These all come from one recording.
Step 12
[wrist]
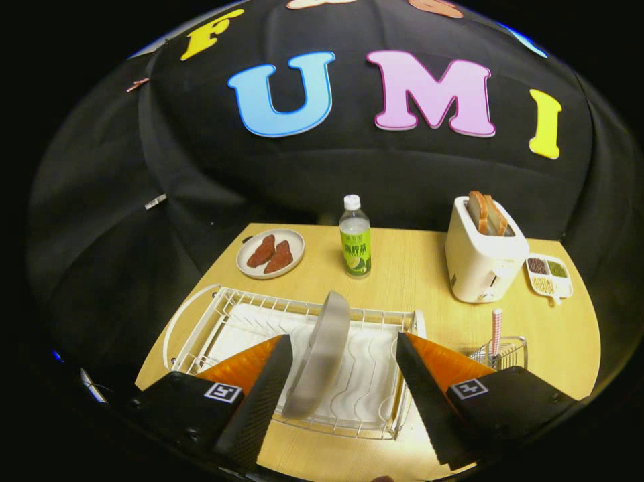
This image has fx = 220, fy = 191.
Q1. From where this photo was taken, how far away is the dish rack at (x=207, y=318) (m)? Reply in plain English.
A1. Depth: 0.355 m.

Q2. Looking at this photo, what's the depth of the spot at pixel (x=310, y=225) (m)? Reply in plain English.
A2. Around 0.772 m.

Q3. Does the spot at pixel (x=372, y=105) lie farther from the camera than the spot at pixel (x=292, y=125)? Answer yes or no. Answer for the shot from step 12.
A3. No.

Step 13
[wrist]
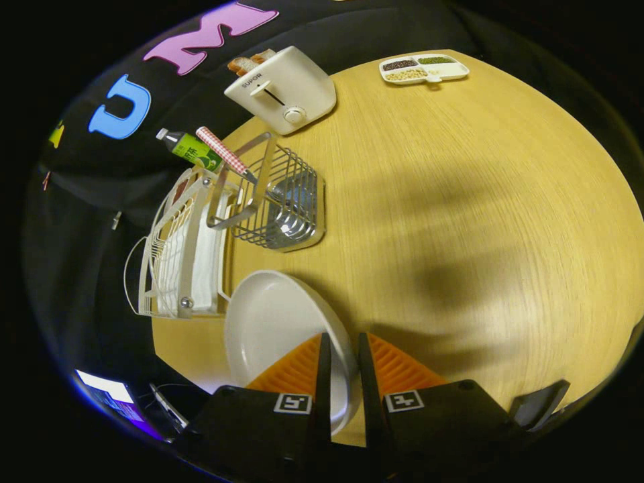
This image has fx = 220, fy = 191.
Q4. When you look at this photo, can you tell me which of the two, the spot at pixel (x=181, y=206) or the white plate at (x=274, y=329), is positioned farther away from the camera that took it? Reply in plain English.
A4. That would be the spot at pixel (x=181, y=206).

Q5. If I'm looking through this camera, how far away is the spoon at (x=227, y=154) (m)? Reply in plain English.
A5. Somewhere near 0.200 m.

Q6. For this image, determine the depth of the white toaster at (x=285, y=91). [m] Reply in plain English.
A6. 0.248 m from the camera.

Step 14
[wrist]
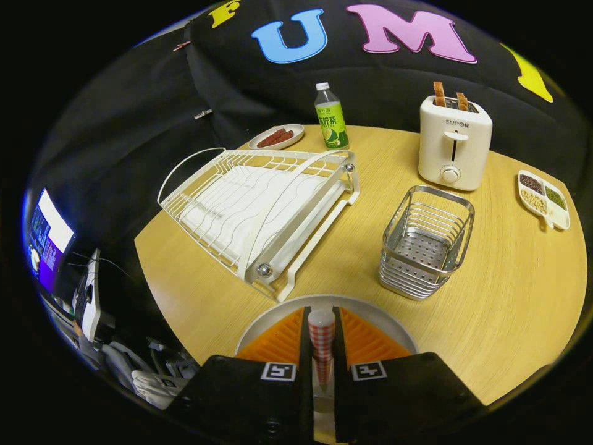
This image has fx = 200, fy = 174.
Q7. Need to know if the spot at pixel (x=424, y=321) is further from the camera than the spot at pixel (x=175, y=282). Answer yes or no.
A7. No.

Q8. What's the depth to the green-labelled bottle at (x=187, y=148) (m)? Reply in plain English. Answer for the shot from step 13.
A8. Looks like 0.390 m.

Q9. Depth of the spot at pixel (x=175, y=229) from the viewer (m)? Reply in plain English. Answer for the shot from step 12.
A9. About 0.825 m.

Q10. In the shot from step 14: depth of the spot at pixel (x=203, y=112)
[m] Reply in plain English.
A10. Maybe 0.868 m.

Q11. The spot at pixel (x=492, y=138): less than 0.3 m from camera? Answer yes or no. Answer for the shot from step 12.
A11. No.

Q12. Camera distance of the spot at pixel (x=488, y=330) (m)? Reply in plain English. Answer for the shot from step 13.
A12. The depth is 0.120 m.

